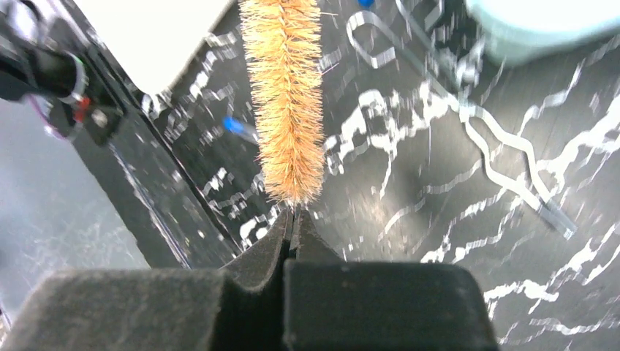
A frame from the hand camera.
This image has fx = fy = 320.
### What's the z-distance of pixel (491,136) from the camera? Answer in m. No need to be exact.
Around 0.25 m.

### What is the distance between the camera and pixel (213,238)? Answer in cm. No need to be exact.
The camera is 36 cm from pixel (213,238).

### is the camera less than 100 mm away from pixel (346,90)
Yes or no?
no

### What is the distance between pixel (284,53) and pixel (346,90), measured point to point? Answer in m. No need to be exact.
I'd say 0.19 m.

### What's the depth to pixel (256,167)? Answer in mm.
Its depth is about 333 mm.

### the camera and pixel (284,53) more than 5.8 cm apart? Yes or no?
yes

